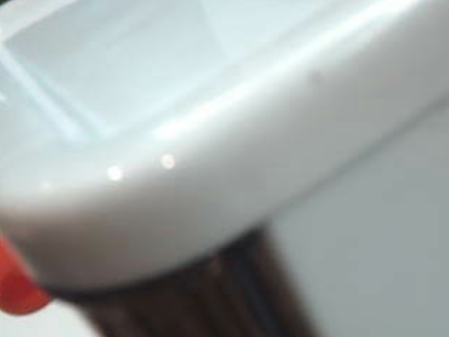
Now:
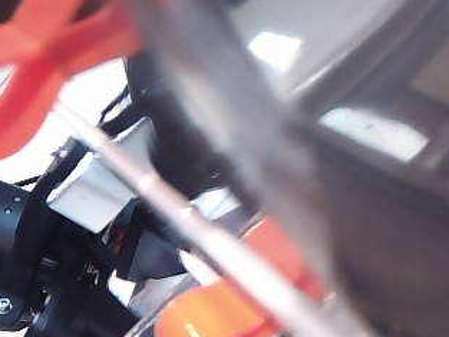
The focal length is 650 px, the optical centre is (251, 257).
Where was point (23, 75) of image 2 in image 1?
moved
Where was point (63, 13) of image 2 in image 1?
moved
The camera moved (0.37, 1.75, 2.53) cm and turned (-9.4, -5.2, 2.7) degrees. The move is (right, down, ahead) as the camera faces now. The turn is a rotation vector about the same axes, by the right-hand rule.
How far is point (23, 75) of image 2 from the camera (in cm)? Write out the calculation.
In image 1: it moved, so can't triangulate
Estimated depth ≈ 6.8 cm
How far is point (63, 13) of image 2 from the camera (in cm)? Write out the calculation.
In image 1: it moved, so can't triangulate
Estimated depth ≈ 7.0 cm
